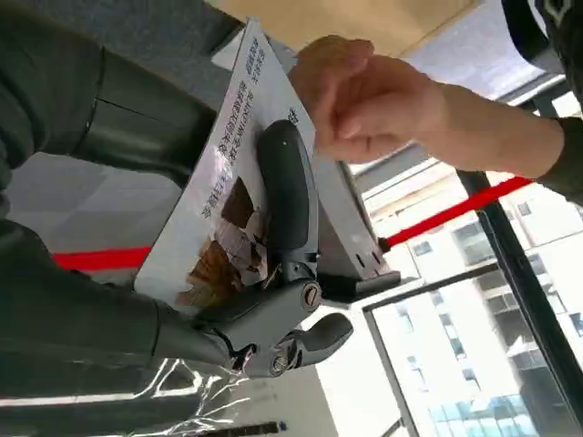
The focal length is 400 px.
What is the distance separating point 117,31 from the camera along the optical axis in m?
1.13

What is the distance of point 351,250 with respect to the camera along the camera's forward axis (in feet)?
3.78

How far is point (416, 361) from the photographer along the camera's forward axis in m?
3.37

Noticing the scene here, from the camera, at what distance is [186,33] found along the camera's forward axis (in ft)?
3.97

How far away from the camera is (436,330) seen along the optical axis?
3.30 meters

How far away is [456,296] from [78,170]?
2.87 metres

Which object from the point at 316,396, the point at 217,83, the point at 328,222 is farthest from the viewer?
the point at 316,396

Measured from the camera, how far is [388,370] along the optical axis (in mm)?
3411

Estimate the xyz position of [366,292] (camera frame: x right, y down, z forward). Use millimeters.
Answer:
(207, 206, 1095)

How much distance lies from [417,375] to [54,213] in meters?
3.02

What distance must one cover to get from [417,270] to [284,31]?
327.2cm

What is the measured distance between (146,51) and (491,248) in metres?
2.83

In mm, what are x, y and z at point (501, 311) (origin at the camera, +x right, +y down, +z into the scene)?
(1607, 717, 3029)

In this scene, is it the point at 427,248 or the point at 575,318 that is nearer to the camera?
the point at 575,318

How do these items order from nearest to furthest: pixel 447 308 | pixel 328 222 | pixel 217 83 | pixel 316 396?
1. pixel 328 222
2. pixel 217 83
3. pixel 316 396
4. pixel 447 308

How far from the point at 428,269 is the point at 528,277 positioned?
764 millimetres

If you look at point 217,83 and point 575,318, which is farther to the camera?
point 575,318

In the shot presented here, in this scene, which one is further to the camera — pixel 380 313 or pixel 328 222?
pixel 380 313

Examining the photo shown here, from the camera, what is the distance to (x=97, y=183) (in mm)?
2070

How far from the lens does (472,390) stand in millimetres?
3120

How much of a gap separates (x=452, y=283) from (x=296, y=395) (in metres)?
1.59

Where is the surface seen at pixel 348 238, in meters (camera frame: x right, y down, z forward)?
(0.170, 0.062, 1.186)

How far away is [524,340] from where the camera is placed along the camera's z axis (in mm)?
2935
